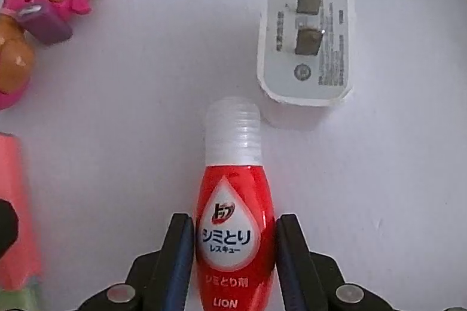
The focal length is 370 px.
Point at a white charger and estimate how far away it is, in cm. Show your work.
Position in the image: (304, 53)
Opposite edges: (257, 46), (351, 51)
Apparent size = √((351 - 257)² + (51 - 46)²) = 94 px
Real size ≈ 2.6 cm
Depth = focal length · real size / apparent size = 370 · 2.6 / 94 = 10.2 cm
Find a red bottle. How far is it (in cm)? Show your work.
Position in the image: (234, 204)
Opposite edges: (196, 209), (272, 208)
Apparent size = √((272 - 196)² + (209 - 208)²) = 76 px
Real size ≈ 2.4 cm
Depth = focal length · real size / apparent size = 370 · 2.4 / 76 = 11.7 cm
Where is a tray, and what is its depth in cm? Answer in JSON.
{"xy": [447, 185], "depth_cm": 12.4}
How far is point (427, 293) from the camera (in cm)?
11.9
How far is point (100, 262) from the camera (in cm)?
13.7
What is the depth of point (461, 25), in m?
0.132
